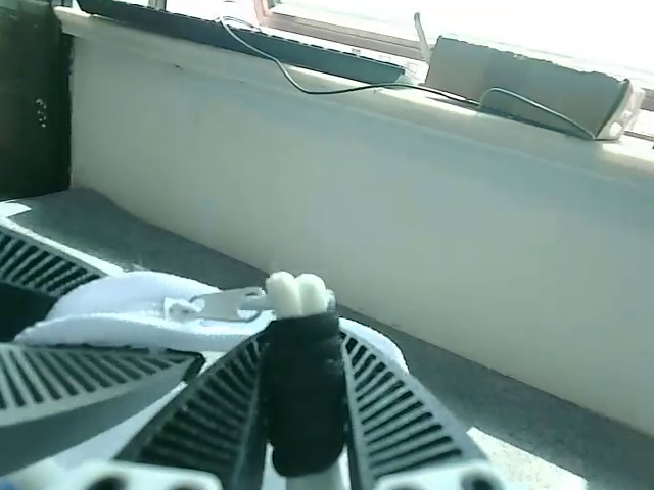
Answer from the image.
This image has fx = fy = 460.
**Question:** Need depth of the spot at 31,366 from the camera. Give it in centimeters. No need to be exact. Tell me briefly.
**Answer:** Looking through the camera, the spot at 31,366 is about 11 centimeters away.

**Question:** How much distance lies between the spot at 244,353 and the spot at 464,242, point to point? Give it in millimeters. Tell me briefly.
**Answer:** The straight-line distance between the spot at 244,353 and the spot at 464,242 is 417 millimeters.

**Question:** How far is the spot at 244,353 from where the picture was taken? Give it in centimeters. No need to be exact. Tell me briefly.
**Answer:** The distance between the lens and the spot at 244,353 is 11 centimeters.

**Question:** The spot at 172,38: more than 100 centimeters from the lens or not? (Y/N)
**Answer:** N

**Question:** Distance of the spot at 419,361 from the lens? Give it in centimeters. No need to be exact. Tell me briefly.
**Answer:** The camera sees the spot at 419,361 at a depth of 52 centimeters.

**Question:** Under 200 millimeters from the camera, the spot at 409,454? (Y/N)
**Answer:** Y

